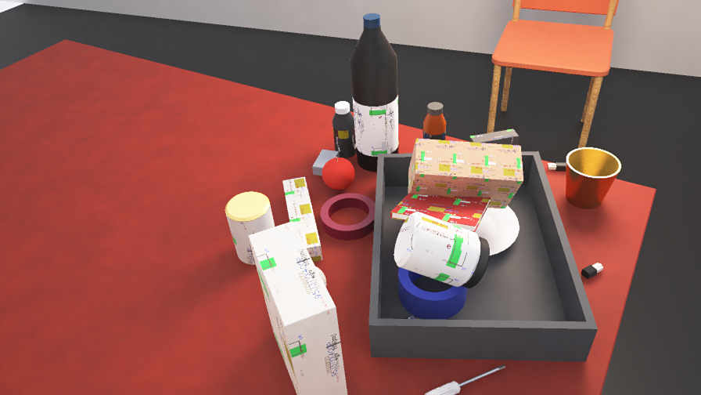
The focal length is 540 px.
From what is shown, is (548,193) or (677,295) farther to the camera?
(677,295)

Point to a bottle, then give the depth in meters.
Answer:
[374,94], 1.005 meters

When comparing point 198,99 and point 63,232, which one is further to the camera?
point 198,99

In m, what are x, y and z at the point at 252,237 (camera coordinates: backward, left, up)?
(-0.695, 0.126, -0.051)

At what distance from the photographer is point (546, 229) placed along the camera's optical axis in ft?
3.00

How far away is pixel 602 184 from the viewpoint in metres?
0.94

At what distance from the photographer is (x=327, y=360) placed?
2.142 feet

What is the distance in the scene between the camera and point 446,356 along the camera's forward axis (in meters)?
0.77

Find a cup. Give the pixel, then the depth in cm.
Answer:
(588, 186), 95.1 cm

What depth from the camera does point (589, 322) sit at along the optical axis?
0.72m

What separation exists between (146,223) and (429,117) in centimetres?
58.6

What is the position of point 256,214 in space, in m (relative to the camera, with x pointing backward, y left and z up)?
(-0.877, 0.152, -0.027)

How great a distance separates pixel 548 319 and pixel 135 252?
0.71 meters

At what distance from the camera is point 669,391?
153.0 cm

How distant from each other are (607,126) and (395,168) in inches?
74.52

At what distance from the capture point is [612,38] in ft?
7.32

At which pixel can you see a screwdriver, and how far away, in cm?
[455, 386], 72.4 cm

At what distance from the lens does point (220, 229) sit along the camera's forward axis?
1.02 metres

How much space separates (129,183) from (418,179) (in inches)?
25.40

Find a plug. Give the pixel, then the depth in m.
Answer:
(591, 270), 0.863 m

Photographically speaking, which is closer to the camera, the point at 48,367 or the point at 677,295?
the point at 48,367
